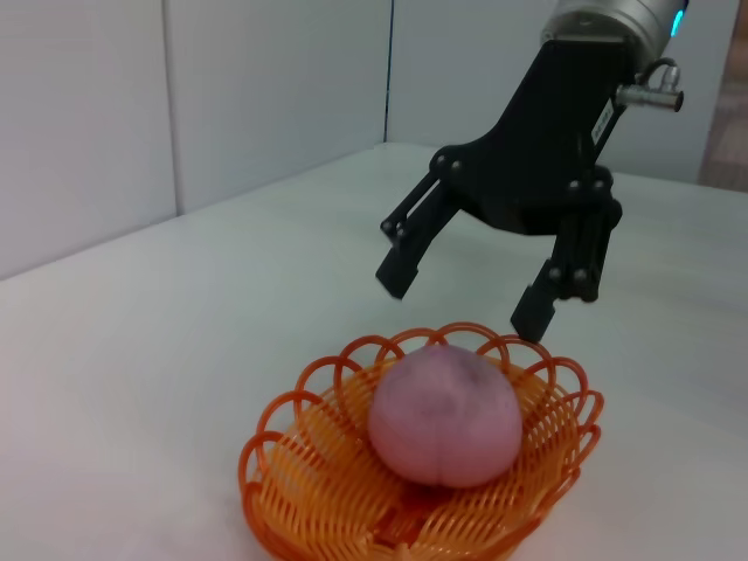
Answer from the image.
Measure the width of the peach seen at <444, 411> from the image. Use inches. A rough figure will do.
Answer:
Around 2in across.
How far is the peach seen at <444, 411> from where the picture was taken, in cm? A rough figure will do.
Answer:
Estimated at 27cm.
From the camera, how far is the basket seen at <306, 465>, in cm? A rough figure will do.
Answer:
Depth: 28cm.
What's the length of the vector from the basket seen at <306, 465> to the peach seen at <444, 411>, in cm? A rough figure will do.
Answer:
Close to 6cm.
